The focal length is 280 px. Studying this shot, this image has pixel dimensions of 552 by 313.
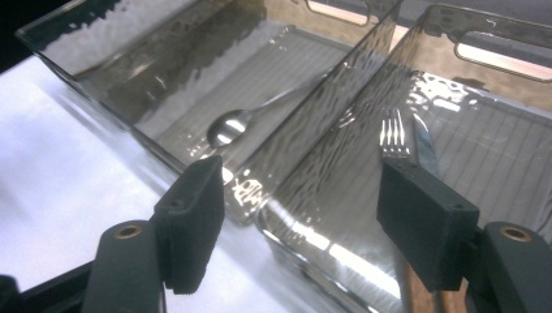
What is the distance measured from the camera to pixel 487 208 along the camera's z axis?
0.226 m

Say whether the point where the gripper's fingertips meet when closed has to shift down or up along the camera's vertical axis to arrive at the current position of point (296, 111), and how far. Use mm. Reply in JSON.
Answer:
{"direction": "up", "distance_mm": 39}

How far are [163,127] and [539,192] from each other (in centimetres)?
35.5

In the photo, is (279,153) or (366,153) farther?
(366,153)

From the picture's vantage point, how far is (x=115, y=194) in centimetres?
27.6

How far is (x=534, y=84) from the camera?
254 mm

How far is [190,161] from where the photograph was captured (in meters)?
0.286

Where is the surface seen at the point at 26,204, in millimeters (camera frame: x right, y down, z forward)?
(-249, 48, 281)

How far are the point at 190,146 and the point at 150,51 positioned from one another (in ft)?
0.350

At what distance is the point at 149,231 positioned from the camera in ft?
0.213

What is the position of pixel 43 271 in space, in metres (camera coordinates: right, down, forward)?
(-0.199, 0.099, 0.241)

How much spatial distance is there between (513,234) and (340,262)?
6.43 inches

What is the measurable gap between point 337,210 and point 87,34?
38.4cm

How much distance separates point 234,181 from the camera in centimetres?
18.5

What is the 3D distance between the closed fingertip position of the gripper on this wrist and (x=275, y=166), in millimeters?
112

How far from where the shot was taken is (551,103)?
257 millimetres

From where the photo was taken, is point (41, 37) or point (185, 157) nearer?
point (185, 157)

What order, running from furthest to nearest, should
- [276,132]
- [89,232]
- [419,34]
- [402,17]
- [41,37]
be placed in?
[41,37] → [402,17] → [419,34] → [89,232] → [276,132]

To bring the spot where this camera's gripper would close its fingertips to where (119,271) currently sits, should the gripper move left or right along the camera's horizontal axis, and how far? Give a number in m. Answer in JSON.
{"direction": "left", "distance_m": 0.038}

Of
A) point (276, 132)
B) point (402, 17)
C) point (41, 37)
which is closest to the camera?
point (276, 132)

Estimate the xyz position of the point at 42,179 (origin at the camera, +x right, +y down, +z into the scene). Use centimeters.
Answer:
(-24.6, 2.4, 29.6)

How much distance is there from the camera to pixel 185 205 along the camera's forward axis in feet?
0.223

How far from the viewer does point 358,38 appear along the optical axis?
1.120 ft

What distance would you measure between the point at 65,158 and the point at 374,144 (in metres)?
0.328

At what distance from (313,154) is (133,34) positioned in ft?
1.231

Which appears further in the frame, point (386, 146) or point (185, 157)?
point (185, 157)

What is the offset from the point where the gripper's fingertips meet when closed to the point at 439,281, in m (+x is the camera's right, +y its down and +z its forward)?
(0.034, 0.026, -0.040)
